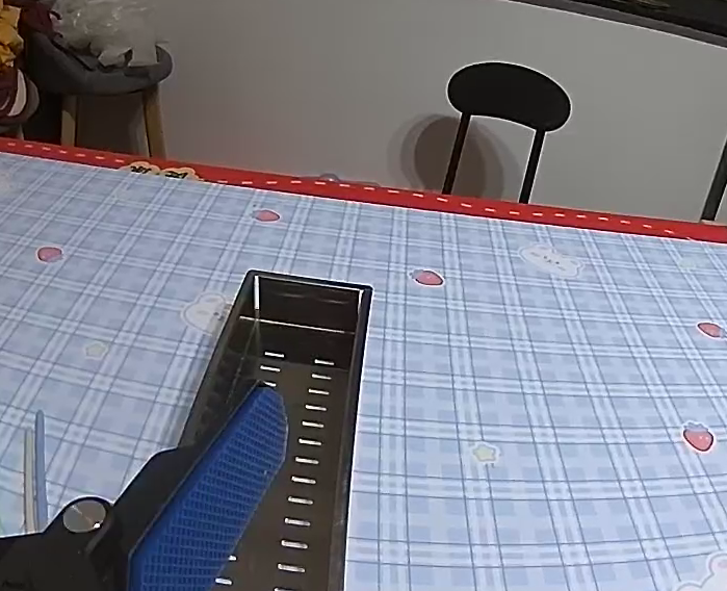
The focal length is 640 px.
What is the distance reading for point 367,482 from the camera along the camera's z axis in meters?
0.379

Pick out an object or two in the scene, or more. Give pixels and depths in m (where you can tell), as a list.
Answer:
- metal tray (284, 453)
- blue check cloth (544, 337): 0.510 m

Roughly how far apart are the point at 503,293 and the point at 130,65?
0.917 meters

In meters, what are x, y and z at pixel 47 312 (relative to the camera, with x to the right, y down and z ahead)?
(-0.258, 0.022, 0.473)

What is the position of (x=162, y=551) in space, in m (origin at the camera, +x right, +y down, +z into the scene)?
(-0.029, 0.035, 0.079)

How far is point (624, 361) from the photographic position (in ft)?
1.604

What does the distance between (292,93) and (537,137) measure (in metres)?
0.559

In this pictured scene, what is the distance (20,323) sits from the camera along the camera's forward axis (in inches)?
18.03

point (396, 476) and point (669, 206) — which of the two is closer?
point (396, 476)

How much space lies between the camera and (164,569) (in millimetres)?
79

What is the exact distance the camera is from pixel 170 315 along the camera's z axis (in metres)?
0.492

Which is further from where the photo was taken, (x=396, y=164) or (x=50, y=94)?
(x=396, y=164)

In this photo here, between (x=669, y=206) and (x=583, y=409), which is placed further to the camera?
(x=669, y=206)

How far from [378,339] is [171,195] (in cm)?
30.1

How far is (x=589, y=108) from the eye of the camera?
135.3 cm

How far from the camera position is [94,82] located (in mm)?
1093

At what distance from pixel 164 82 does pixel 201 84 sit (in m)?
0.092

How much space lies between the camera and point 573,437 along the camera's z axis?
417 millimetres
